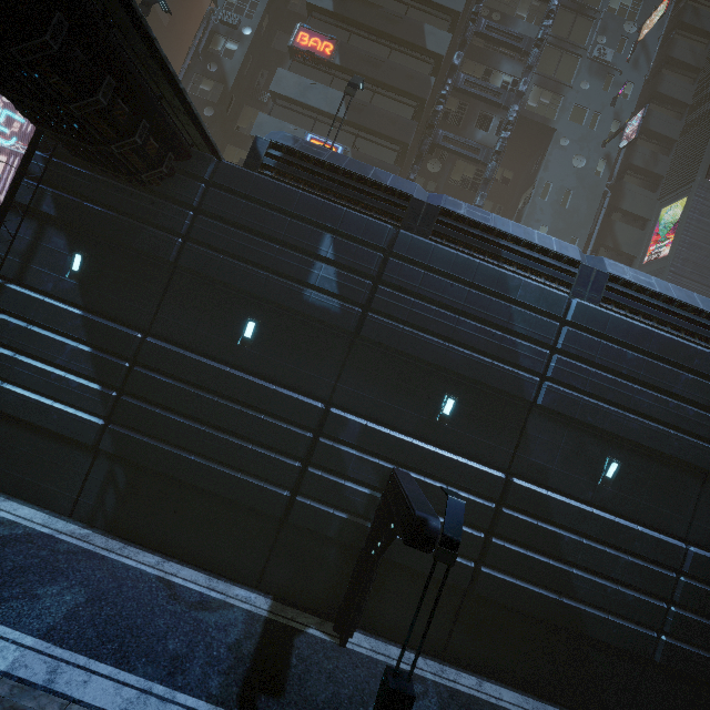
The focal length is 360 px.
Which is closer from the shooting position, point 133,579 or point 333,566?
point 133,579

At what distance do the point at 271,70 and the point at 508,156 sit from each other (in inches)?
752

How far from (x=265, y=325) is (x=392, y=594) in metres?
9.10

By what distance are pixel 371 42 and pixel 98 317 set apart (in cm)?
2297

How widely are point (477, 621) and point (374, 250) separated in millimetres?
11932

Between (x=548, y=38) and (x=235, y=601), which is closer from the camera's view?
(x=235, y=601)

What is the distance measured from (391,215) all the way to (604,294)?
7490 mm

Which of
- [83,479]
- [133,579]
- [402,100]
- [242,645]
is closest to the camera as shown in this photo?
[242,645]

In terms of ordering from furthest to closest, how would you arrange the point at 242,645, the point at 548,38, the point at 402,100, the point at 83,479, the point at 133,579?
the point at 548,38 → the point at 402,100 → the point at 83,479 → the point at 133,579 → the point at 242,645

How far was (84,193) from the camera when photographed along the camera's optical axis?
35.9 ft

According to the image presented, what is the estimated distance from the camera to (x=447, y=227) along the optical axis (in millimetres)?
11852

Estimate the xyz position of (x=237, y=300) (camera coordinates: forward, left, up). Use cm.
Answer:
(1112, 367, 172)

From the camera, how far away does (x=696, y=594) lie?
428 inches

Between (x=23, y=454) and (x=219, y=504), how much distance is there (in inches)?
238

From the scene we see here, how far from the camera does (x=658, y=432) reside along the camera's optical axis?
11078mm

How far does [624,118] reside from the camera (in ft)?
81.7

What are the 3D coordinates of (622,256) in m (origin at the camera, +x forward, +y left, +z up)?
(26.48, -19.99, 7.32)

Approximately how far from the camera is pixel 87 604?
8.16 meters

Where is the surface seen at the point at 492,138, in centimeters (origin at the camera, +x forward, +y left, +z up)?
(2456, -948, 1501)

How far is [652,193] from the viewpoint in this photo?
26.3 metres

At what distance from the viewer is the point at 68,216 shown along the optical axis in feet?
35.7

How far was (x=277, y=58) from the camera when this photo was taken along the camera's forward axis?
960 inches

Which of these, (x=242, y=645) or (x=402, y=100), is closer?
(x=242, y=645)
